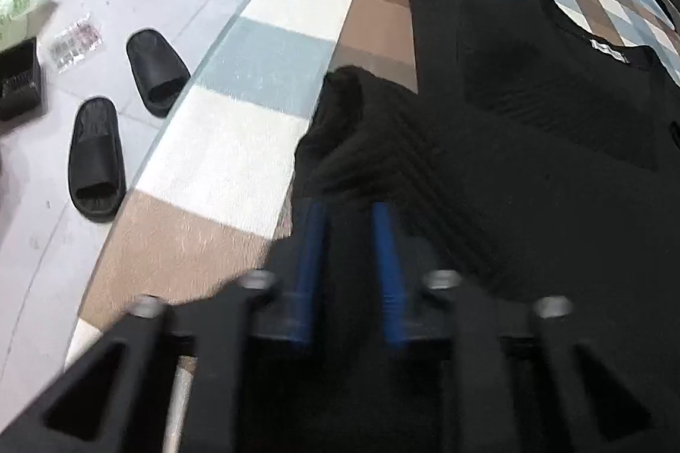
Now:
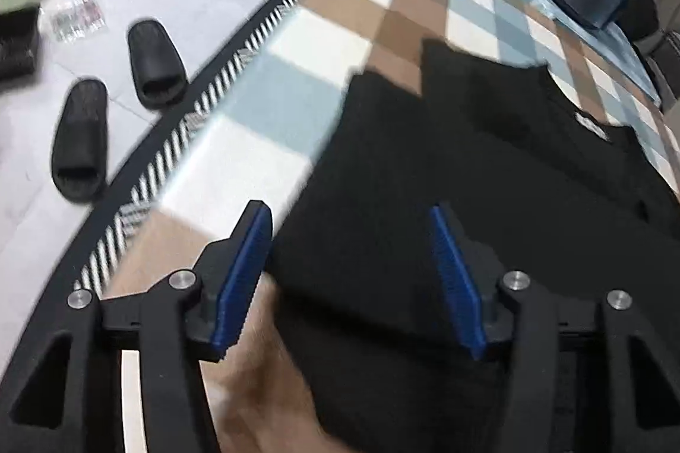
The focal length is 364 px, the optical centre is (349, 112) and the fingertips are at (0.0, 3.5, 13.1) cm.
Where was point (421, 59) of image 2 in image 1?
out of view
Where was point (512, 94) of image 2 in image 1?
[516, 24]
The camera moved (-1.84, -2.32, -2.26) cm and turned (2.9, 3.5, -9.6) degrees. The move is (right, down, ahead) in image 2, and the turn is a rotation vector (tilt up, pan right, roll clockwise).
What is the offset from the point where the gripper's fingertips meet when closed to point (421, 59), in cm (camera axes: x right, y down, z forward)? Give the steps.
Match in image 1: out of view, so can't triangulate
Depth ≈ 31.8 cm
Right of the camera ≈ 6.5 cm
Down from the camera ≈ -4.7 cm
From the fingertips = (right, down, depth) - fingertips = (6.5, -4.7, 31.8) - (0.0, 3.5, 13.1) = (6.5, -8.2, 18.7) cm
Between the fingers? no
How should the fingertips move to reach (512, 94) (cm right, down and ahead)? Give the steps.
Match in image 1: (516, 24)
Lens distortion: too large to triangulate
Depth ≈ 32.1 cm
Right of the camera ≈ 15.5 cm
Down from the camera ≈ -1.7 cm
From the fingertips = (right, down, depth) - fingertips = (15.5, -1.7, 32.1) - (0.0, 3.5, 13.1) = (15.5, -5.2, 19.0) cm
Between the fingers? no
